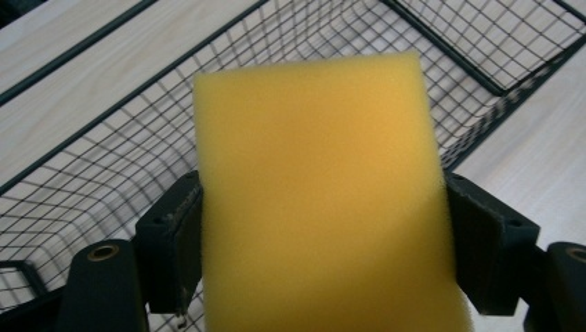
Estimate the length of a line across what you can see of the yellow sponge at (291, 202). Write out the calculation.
True span ≈ 6.8 cm
Edge pixels: (203, 209), (444, 191)
Span in the image = √((444 - 203)² + (209 - 191)²) = 242 px
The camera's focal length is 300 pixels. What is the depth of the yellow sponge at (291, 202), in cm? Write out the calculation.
Depth = focal length × true span / span in the image = 300 × 6.8 / 242 = 8.4 cm
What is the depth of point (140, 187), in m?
0.234
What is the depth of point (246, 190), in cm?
8.3
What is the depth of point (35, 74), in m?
0.126
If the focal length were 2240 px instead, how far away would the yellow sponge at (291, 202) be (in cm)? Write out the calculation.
Depth = focal length × true span / span in the image = 2240 × 6.8 / 242 = 62.9 cm
